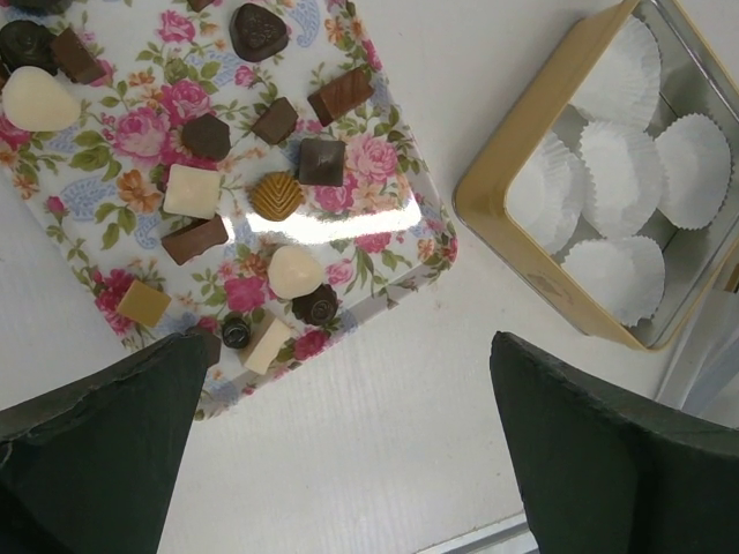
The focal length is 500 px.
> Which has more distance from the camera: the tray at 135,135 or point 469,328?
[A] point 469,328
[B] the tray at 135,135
A
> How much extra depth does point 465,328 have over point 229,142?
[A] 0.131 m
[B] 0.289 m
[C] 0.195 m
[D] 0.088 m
D
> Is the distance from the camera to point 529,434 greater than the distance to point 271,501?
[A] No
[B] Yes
A
